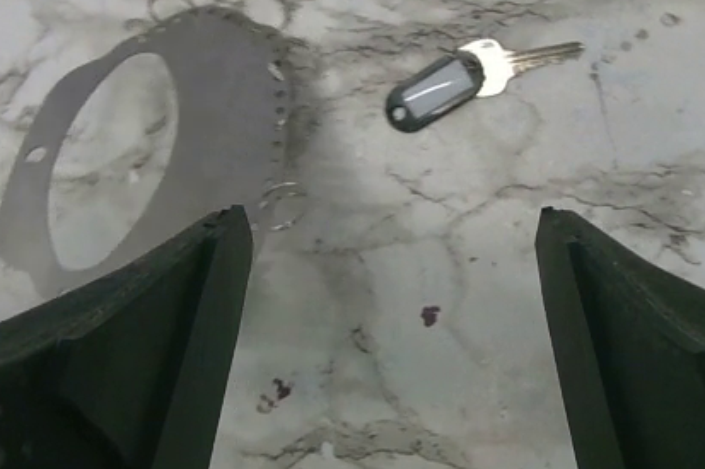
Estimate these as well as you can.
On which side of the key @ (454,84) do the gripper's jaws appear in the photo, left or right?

left

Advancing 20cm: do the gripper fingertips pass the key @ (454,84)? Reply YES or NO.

YES.

